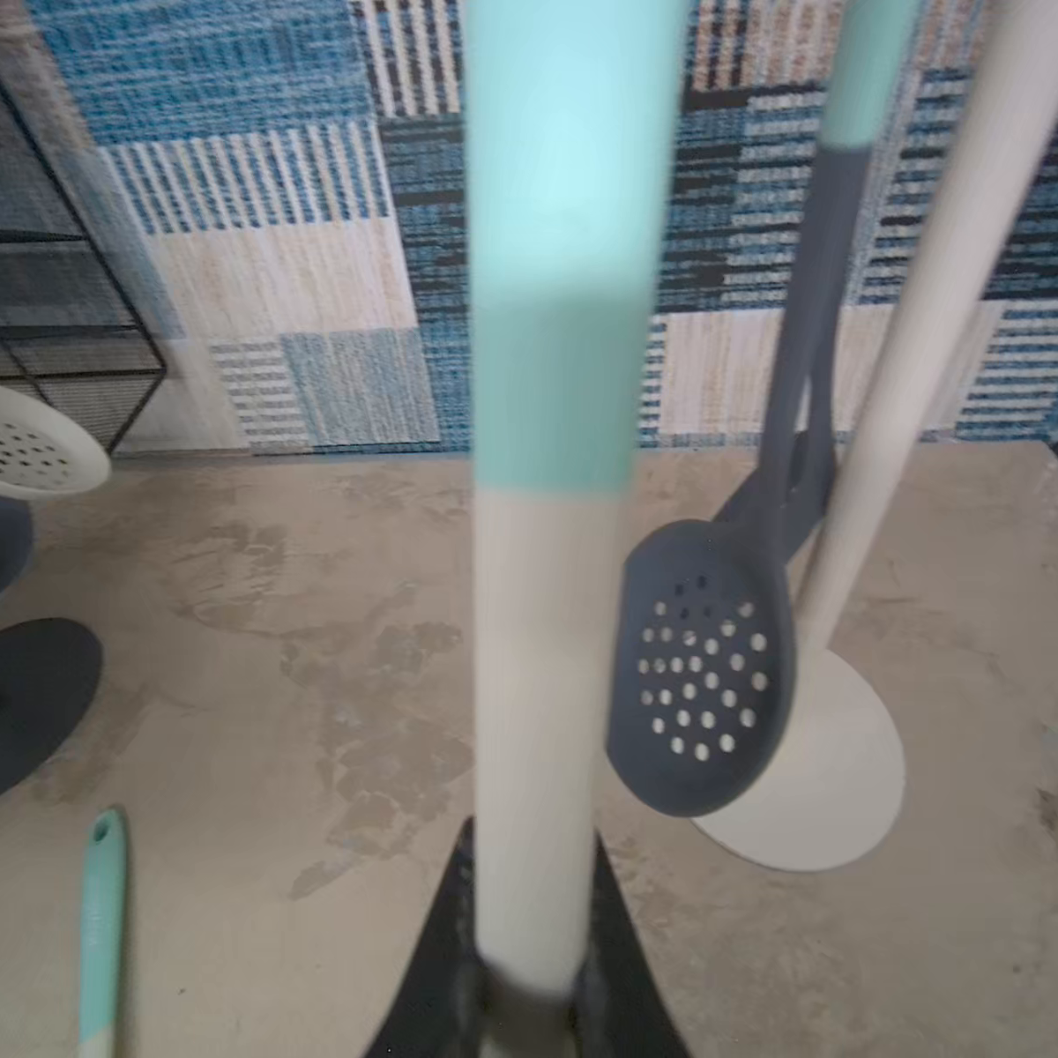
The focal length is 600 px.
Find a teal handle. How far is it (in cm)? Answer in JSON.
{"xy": [853, 104], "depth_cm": 12.8}
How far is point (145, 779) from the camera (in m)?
0.37
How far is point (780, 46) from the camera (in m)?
0.37
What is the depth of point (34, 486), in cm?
36.2
